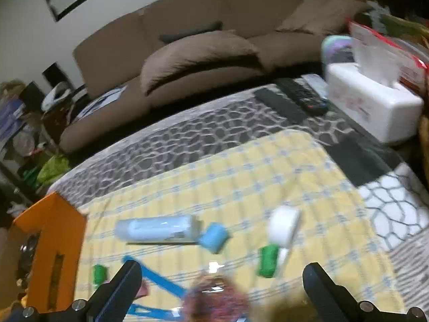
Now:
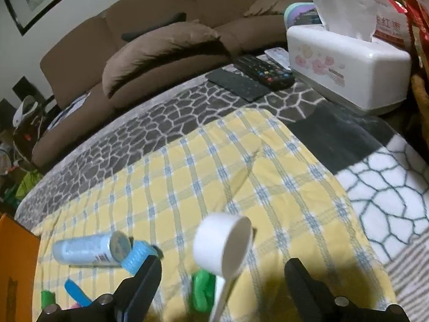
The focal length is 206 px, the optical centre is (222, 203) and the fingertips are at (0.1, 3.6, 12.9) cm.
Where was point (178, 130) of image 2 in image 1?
[233, 138]
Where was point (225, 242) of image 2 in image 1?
[290, 225]
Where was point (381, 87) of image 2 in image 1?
[397, 126]
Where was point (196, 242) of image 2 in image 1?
[272, 225]
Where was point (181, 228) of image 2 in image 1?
[245, 216]
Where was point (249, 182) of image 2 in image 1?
[298, 188]
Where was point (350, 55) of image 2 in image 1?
[377, 100]
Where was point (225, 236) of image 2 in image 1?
[291, 221]
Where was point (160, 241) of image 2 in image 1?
[228, 225]
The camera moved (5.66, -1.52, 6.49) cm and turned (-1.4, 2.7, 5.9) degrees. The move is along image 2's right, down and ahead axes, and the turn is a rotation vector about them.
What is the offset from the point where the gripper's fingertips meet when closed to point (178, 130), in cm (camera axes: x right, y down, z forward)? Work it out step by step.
In image 1: (233, 138)
Lens distortion: too large to triangulate
Estimated depth ≈ 28.4 cm
Right of the camera ≈ -6.5 cm
Down from the camera ≈ -10.7 cm
Offset = (right, down, depth) − fingertips = (-6.5, -10.7, 28.4) − (0.1, 3.6, 12.9) = (-6.6, -14.3, 15.5) cm
Is that point where the fingertips would close? no
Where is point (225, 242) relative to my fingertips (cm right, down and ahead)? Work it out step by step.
In image 1: (290, 225)
Lens distortion: too large to triangulate
Estimated depth ≈ 12.0 cm
Right of the camera = (x − centre x) × depth / focal length = (225 − 222) × 12.0 / 206 = 0.2 cm
Down from the camera = (y − centre y) × depth / focal length = (242 − 203) × 12.0 / 206 = 2.3 cm
Offset = (right, down, depth) − fingertips = (0.2, 2.3, 12.0) − (0.1, 3.6, 12.9) = (0.1, -1.3, -0.9) cm
Is that point where the fingertips would close? maybe
